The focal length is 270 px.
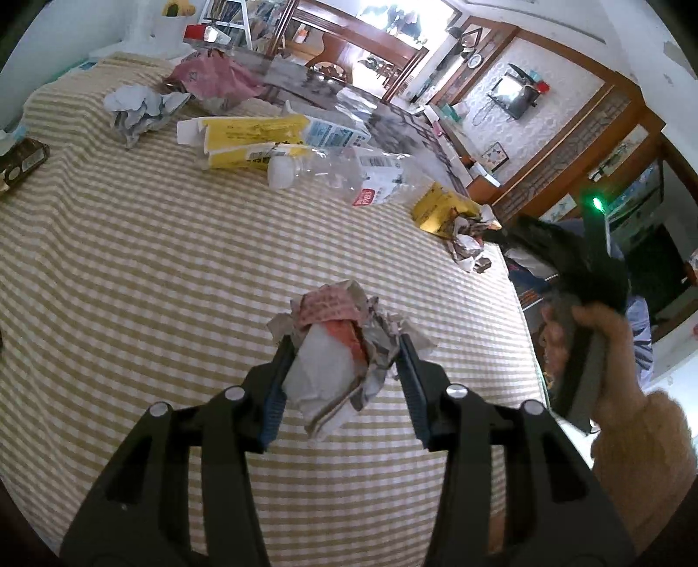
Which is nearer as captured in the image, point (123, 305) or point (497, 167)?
point (123, 305)

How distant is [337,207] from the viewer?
0.274 meters

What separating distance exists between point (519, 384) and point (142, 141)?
52.8 cm

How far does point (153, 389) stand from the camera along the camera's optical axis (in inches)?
4.53

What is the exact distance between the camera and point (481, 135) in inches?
109.40

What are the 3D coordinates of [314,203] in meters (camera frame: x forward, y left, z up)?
(0.260, 0.034, 0.071)

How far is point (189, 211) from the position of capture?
0.613 ft

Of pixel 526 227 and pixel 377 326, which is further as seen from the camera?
pixel 526 227

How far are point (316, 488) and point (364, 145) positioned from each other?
35.0 centimetres

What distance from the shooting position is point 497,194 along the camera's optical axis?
2.439 meters

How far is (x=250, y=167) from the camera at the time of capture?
9.45 inches

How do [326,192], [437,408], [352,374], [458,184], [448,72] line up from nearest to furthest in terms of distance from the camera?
[437,408] < [352,374] < [326,192] < [458,184] < [448,72]

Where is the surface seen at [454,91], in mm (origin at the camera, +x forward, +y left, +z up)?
(3246, -1666, 2849)

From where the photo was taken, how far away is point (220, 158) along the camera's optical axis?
7.35 inches

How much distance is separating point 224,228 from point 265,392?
158mm

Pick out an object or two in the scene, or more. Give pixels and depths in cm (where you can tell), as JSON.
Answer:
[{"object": "checked tablecloth", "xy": [131, 284], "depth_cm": 13.6}, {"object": "clear plastic bottle", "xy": [349, 175]}, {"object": "crumpled paper wad", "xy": [338, 349], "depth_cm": 9.8}]

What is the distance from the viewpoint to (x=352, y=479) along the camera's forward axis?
0.142m

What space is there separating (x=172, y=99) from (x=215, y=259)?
0.188 metres
